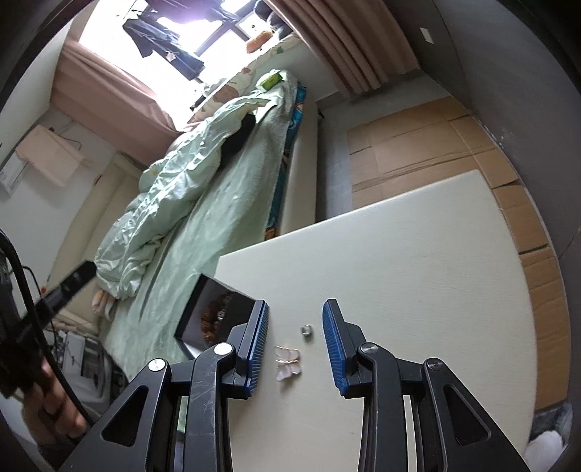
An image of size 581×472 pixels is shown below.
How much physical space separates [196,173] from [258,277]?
541 millimetres

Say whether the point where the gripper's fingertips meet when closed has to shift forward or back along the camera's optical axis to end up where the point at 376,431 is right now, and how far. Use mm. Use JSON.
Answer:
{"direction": "back", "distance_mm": 88}

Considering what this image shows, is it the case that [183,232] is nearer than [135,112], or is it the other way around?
[183,232]

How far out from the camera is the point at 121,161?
1.772 metres

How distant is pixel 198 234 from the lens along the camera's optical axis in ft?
1.806

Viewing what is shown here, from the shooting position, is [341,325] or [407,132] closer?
[341,325]

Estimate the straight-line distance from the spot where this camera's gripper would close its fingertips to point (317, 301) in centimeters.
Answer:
11.4

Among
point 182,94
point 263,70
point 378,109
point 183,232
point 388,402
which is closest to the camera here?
point 388,402

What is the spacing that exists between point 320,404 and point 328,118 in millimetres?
1566

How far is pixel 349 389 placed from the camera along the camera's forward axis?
68 millimetres

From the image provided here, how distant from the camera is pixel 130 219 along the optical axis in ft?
3.578

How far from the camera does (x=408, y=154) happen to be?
78.6 cm

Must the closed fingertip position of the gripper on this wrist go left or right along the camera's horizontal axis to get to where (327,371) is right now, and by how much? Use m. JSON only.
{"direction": "right", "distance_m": 0.031}

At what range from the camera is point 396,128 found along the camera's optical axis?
0.893 meters

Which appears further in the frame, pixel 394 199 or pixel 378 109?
pixel 378 109

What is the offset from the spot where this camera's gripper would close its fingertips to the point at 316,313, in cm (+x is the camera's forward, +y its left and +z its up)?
(10.3, -2.4, -3.1)

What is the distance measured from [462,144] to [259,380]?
993 millimetres

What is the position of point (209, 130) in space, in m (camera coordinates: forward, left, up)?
(0.684, 0.303, 0.431)

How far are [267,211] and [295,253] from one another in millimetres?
318

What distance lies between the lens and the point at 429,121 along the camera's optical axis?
776mm

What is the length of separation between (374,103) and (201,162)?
3.611 ft

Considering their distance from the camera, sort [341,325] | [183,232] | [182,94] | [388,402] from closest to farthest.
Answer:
1. [388,402]
2. [341,325]
3. [183,232]
4. [182,94]

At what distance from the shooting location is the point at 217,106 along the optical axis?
1.431 meters

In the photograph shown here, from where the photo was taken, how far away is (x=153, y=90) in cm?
125.0

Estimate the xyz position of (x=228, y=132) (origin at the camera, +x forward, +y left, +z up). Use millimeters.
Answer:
(656, 218, 393)

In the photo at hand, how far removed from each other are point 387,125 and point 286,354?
1146 mm

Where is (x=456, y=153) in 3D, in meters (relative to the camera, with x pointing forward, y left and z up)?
(0.632, -0.624, 0.369)
